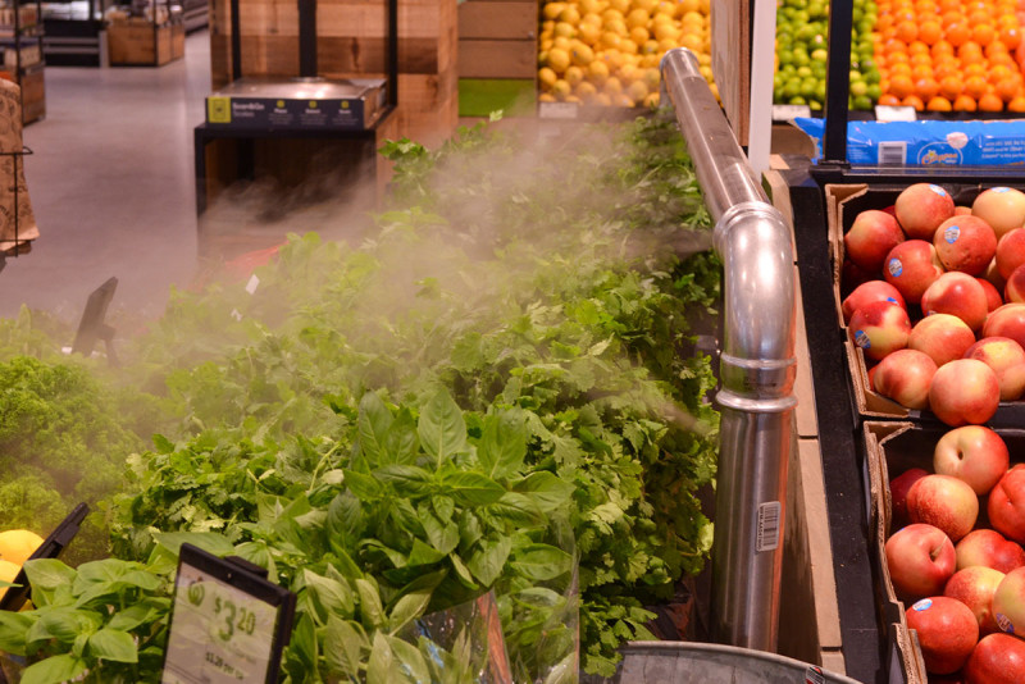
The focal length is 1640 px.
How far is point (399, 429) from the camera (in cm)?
123.6
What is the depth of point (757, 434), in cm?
136.2
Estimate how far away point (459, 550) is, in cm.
121.8
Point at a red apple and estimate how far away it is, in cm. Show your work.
Location: (943, 633)
Edge pixels: (930, 597), (956, 670)
Size in pixels = sqrt((956 - 930)^2 + (670 - 597)^2) = 77 px
Actual size: about 7.2 cm
Distance from the camera = focal length * actual size / size in pixels = 1640 * 7.2 / 77 = 153.4 cm
